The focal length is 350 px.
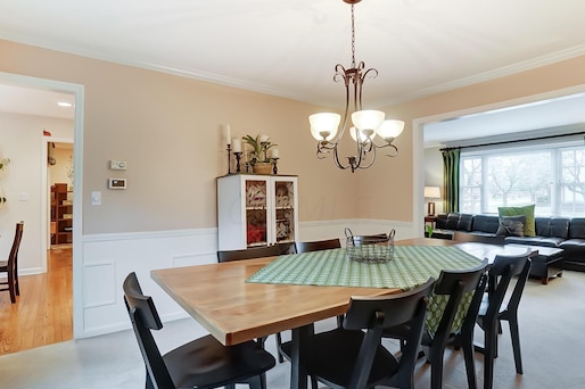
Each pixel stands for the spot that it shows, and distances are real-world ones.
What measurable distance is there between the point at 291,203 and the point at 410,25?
1891 mm

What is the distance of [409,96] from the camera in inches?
161

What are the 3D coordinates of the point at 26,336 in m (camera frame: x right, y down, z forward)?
(-2.23, 1.20, 2.93)

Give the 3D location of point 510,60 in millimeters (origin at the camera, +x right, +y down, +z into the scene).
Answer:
(1931, -1178, 3103)

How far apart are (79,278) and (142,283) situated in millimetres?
500

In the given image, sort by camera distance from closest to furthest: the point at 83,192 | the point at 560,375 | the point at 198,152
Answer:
the point at 560,375 → the point at 83,192 → the point at 198,152

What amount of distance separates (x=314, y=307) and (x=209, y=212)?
99.2 inches

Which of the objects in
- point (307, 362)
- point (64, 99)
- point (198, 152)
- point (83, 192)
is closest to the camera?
point (307, 362)

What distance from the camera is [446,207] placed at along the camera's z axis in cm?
759

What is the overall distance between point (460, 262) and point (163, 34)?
2.56 meters

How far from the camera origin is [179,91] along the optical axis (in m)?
3.36

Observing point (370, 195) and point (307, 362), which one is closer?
point (307, 362)

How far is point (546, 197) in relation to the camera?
6.31 metres

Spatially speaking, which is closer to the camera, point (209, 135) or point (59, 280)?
point (209, 135)

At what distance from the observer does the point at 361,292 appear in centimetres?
136

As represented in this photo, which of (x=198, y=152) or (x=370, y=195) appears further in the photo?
(x=370, y=195)

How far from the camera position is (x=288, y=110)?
4107mm

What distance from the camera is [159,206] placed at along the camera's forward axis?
10.6 feet

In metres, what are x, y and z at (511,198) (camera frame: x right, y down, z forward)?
(4.31, 0.09, 6.78)

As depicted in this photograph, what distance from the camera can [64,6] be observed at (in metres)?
2.27

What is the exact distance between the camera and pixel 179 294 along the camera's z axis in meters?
1.41

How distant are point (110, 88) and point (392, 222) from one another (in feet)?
10.8

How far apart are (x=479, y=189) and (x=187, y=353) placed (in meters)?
7.28
